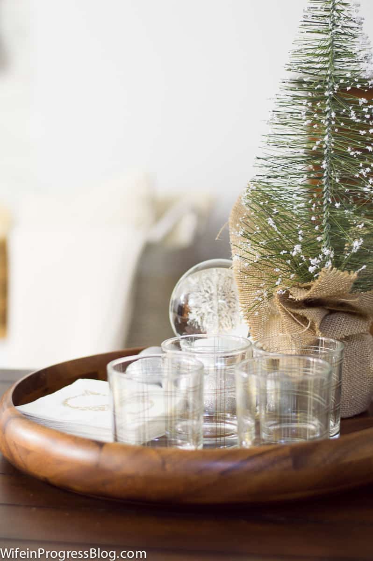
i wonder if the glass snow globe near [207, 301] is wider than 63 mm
yes
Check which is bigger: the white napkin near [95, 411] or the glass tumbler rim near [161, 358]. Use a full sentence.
Between the white napkin near [95, 411] and the glass tumbler rim near [161, 358], the physically larger object is the white napkin.
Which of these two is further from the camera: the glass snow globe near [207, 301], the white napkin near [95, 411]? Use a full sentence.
Between the glass snow globe near [207, 301] and the white napkin near [95, 411], the greater distance from the camera belongs to the glass snow globe.
